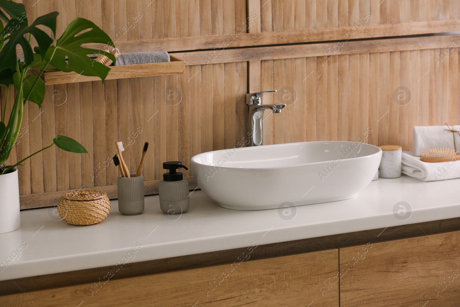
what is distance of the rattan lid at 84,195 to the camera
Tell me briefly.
The camera is 164 centimetres from the rattan lid at 84,195.
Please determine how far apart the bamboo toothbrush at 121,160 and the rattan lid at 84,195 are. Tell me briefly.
Around 14 centimetres, point to point.
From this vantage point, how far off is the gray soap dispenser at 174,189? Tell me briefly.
That's 169 centimetres.
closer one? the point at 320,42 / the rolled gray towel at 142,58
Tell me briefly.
The rolled gray towel at 142,58, it seems.
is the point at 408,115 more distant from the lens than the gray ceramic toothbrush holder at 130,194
yes
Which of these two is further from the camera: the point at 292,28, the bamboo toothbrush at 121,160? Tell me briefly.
Looks like the point at 292,28.
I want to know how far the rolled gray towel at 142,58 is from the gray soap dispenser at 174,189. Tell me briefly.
Best guess: 37 centimetres.
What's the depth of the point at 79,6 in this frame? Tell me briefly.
Around 177 centimetres.
